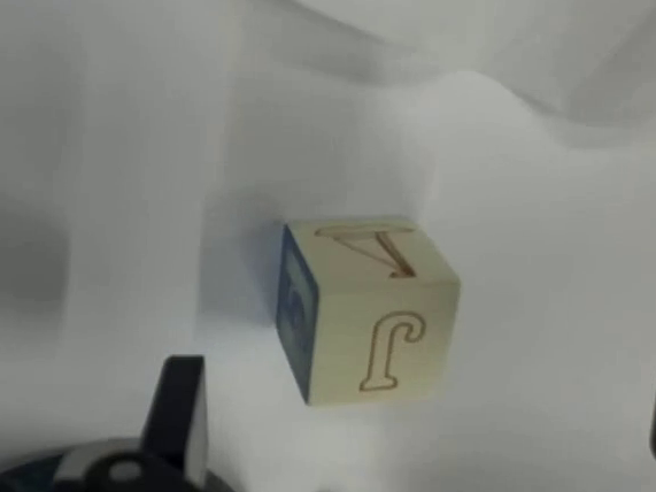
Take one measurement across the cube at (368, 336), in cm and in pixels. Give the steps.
Real size ≈ 4.0 cm
Opposite edges: (365, 220), (371, 400)
Size in the image = √((371 - 365)² + (400 - 220)²) = 180 px
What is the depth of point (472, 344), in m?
0.223
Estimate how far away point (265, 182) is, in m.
0.183
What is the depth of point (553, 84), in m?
0.181
